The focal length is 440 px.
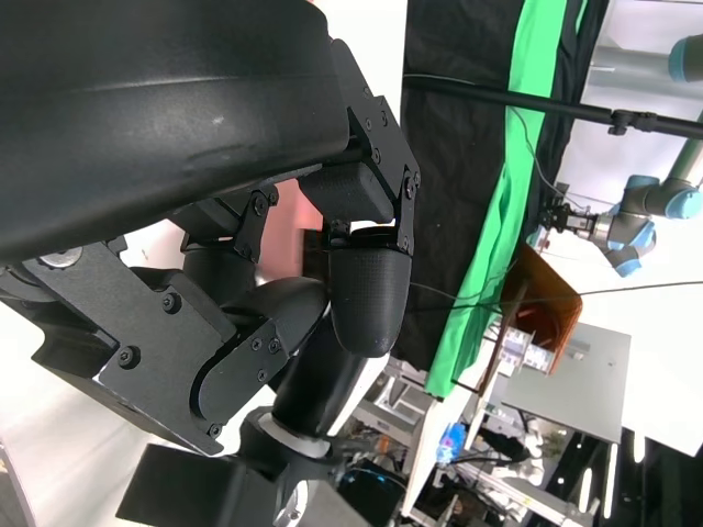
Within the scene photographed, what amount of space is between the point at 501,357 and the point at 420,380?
221 mm

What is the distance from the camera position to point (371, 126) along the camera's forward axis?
119 millimetres

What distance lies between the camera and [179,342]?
0.283 feet

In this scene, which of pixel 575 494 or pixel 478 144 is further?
pixel 575 494

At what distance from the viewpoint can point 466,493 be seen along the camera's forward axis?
343.9cm

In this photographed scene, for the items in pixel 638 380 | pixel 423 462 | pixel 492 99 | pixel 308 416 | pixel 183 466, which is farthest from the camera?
pixel 638 380

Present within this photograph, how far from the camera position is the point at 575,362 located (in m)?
1.41

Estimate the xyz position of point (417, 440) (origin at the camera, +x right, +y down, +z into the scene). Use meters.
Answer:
(0.172, 0.505, 1.235)

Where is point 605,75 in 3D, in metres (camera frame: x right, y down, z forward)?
(0.752, -0.571, 1.306)

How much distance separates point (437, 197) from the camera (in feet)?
2.88

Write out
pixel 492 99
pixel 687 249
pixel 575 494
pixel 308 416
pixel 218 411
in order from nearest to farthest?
pixel 218 411 → pixel 308 416 → pixel 492 99 → pixel 687 249 → pixel 575 494

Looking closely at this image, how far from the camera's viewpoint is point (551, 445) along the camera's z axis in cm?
416.8

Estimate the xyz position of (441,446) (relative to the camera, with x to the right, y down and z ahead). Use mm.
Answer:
(285, 624, 1480)

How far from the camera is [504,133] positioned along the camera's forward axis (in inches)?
30.52

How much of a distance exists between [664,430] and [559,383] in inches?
37.03

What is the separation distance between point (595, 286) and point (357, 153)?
1858 mm

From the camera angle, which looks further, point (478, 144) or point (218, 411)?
point (478, 144)

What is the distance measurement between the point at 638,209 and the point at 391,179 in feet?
3.79

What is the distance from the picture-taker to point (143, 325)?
0.08 metres

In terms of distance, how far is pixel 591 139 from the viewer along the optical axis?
1.59 metres

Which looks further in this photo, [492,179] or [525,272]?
[525,272]

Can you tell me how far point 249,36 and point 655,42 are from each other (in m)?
1.83

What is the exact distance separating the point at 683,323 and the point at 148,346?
6.722 ft
